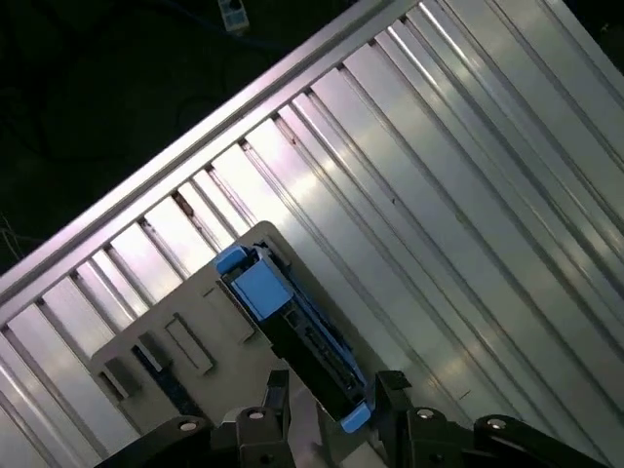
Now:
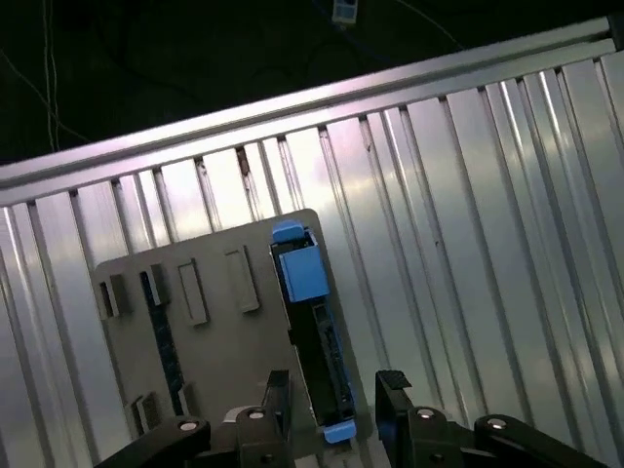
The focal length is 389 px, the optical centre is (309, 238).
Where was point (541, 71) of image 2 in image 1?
[420, 2]
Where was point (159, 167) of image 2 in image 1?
[108, 243]
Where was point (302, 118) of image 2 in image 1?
[221, 140]
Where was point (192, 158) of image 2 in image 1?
[135, 221]
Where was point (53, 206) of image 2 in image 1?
[27, 323]
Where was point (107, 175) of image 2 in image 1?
[64, 272]
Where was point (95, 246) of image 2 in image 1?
[82, 342]
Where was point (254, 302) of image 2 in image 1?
[249, 329]
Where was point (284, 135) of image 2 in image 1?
[210, 163]
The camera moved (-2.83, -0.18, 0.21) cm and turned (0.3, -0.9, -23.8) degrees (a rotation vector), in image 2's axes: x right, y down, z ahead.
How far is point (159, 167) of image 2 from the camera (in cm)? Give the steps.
Same point in image 1: (108, 243)
Lens distortion: small
With the camera's turn undone = (108, 243) rotated by (-0.3, 0.9, 23.8) degrees = (130, 165)
Parallax in x = 130 − 159 = -29 px
Pixels from centre = 130 − 309 = -179 px
Depth = (focal length × move right − pixels from centre × move ahead) ÷ parallax = (389 × (-2.83) − (-179) × 0.21) ÷ (-29) = (-1100.87 − (-37.59)) ÷ (-29) = -1063.28 ÷ (-29) = 36.7 cm
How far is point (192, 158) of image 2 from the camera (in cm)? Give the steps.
Same point in image 1: (135, 221)
Lens distortion: small
With the camera's turn undone = (135, 221) rotated by (-0.3, 0.9, 23.8) degrees = (163, 156)
Parallax in x = 163 − 192 = -29 px
Pixels from centre = 163 − 309 = -146 px
Depth = (focal length × move right − pixels from centre × move ahead) ÷ parallax = (389 × (-2.83) − (-146) × 0.21) ÷ (-29) = (-1100.87 − (-30.66)) ÷ (-29) = -1070.21 ÷ (-29) = 36.9 cm
